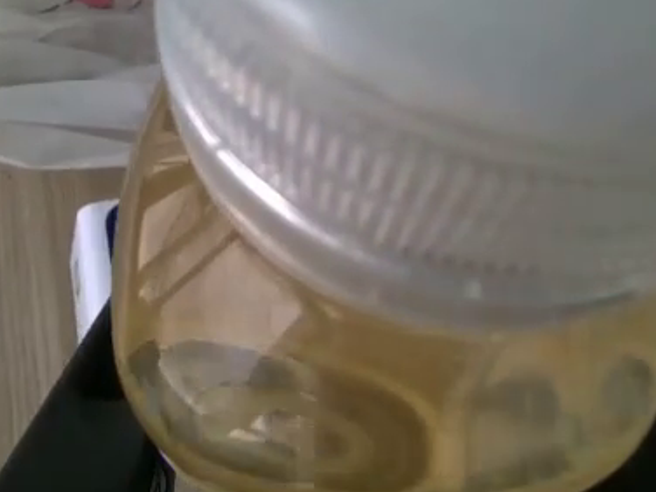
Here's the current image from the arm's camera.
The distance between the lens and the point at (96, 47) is 37 cm.
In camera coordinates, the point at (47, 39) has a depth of 35 cm.
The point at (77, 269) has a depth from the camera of 26 cm.
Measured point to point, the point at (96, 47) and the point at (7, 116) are 9 cm apart.
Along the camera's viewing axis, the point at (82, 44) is 36 cm out.
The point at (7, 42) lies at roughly 34 cm from the camera.
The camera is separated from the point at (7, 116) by 30 cm.
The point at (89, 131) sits 32 cm from the camera.
